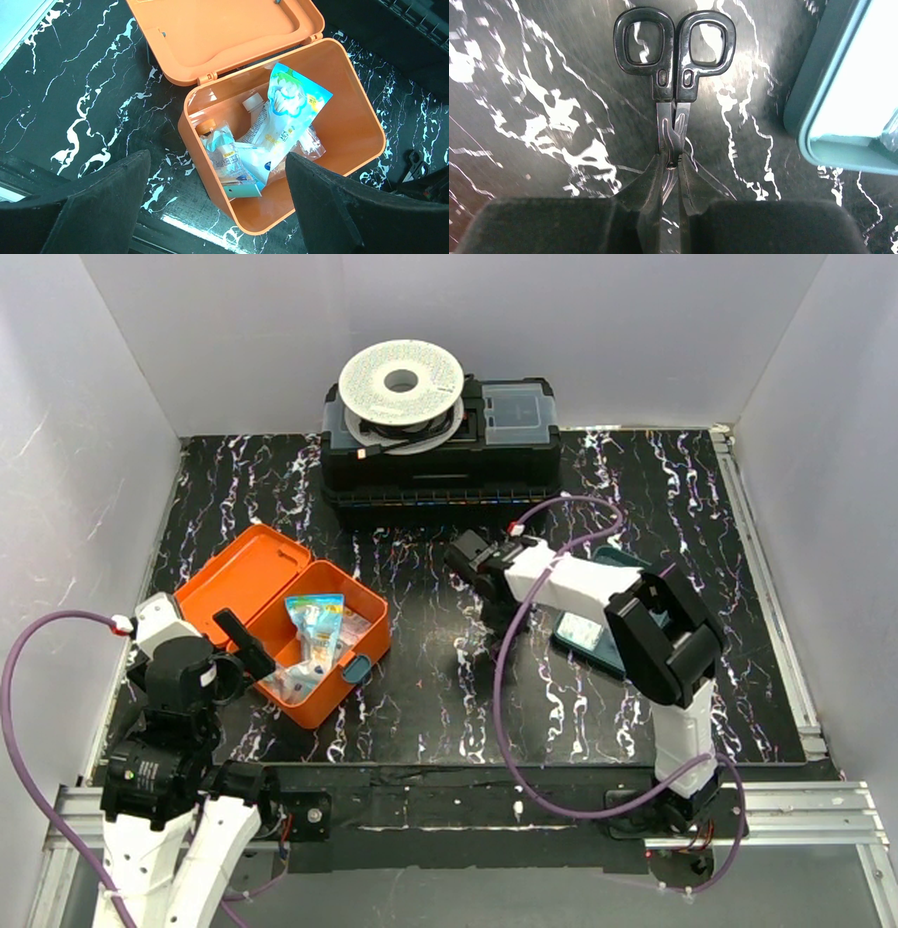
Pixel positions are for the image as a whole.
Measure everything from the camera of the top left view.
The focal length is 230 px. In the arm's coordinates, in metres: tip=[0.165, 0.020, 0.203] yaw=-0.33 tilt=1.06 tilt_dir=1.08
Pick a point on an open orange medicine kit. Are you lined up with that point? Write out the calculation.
Open orange medicine kit: at (346, 100)
Spot straight below the gripper: (181, 161)
Error right in the image ≈ 0.205 m
Error up in the image ≈ 0.081 m
Image right, in the arm's axes = (cos(yaw), sin(yaw)) = (cos(-0.33), sin(-0.33)) = (0.946, -0.324)
Image up, in the arm's axes = (-sin(yaw), cos(yaw)) = (0.324, 0.946)
Move = error right · image right + error up · image up = 0.205 · (0.946, -0.324) + 0.081 · (0.324, 0.946) = (0.220, 0.010) m
New position = tip + move = (0.165, 0.020) + (0.220, 0.010) = (0.385, 0.030) m
Distance to move = √(0.220² + 0.010²) = 0.220 m
Lined up (within 0.02 m)? 0.220 ≥ 0.02, so no
